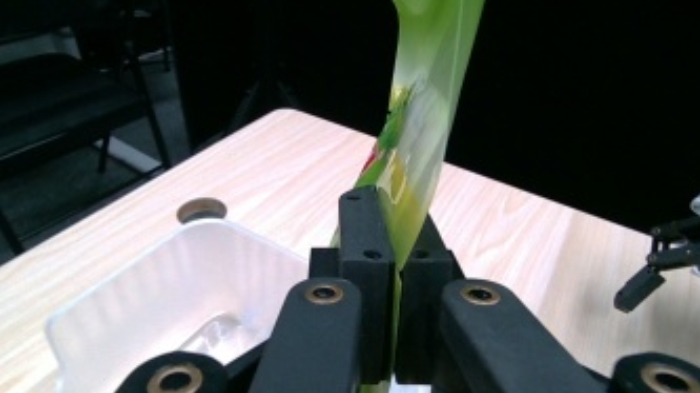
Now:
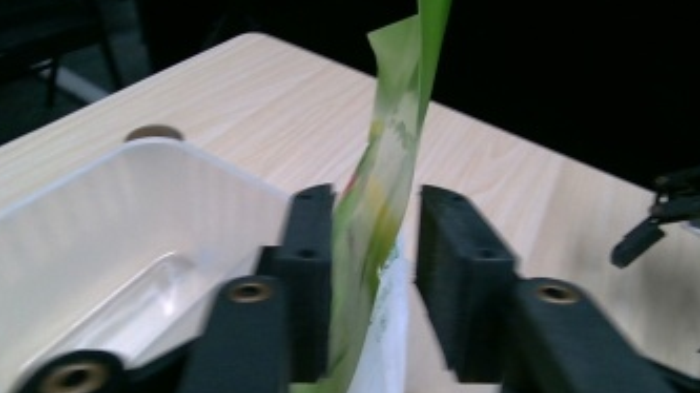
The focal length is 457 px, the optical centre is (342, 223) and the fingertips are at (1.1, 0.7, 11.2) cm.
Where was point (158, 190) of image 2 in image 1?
[210, 260]
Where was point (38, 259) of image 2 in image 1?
[117, 322]
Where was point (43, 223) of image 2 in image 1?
[121, 294]
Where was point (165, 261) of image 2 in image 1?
[214, 320]
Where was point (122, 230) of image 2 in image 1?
[181, 295]
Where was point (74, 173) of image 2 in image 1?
[144, 251]
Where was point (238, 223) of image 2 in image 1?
[275, 286]
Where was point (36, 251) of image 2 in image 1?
[116, 316]
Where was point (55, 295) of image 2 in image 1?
[128, 352]
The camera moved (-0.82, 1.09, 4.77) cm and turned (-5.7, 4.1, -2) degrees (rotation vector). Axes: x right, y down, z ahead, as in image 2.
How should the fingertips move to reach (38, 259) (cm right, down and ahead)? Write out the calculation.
Same point in image 1: (117, 322)
Lens distortion: small
Without the rotation = (117, 322) rotated by (5.7, -4.1, 2) degrees = (76, 270)
Shift in x = 76 - 38 = 38 px
Pixels from centre = 76 - 342 = -266 px
Depth = (focal length · move right - pixels from centre · move ahead) / shift = (457 · (-0.82) - (-266) · 4.77) / 38 = (-374.74 - (-1268.82)) / 38 = 894.08 / 38 = 23.5 cm
Right of the camera ≈ -15.8 cm
Down from the camera ≈ 1.9 cm
Offset = (right, down, depth) - fingertips = (-15.8, 1.9, 23.5) - (1.1, 0.7, 11.2) = (-16.9, 1.2, 12.3) cm
Between the fingers? no
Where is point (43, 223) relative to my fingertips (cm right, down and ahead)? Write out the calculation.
Same point in image 1: (121, 294)
Lens distortion: small
Without the rotation = (121, 294) rotated by (5.7, -4.1, 2) degrees = (80, 241)
Shift in x = 80 - 43 = 37 px
Pixels from centre = 80 - 342 = -262 px
Depth = (focal length · move right - pixels from centre · move ahead) / shift = (457 · (-0.82) - (-262) · 4.77) / 37 = (-374.74 - (-1249.74)) / 37 = 875 / 37 = 23.6 cm
Right of the camera ≈ -15.6 cm
Down from the camera ≈ 0.0 cm
Offset = (right, down, depth) - fingertips = (-15.6, 0.0, 23.6) - (1.1, 0.7, 11.2) = (-16.7, -0.7, 12.4) cm
Between the fingers? no
